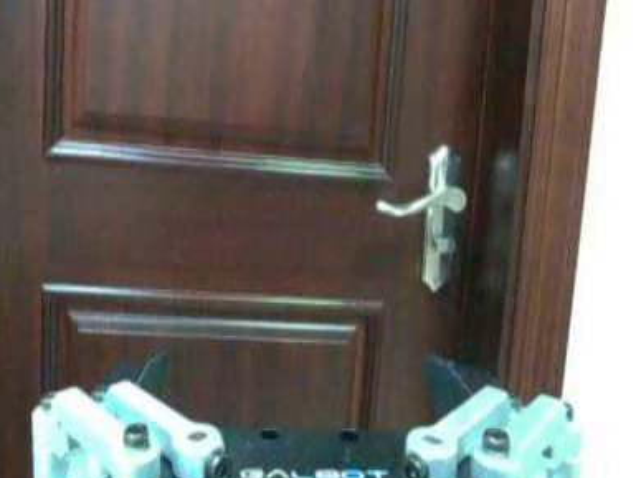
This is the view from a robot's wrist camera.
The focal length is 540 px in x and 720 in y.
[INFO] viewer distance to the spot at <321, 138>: 69.2 cm
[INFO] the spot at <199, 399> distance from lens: 70.8 cm
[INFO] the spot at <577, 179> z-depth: 63.6 cm
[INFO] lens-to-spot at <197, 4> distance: 64.1 cm
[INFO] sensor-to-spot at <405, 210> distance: 68.0 cm
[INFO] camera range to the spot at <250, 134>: 67.4 cm
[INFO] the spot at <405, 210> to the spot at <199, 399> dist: 32.5 cm
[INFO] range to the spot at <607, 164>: 66.7 cm
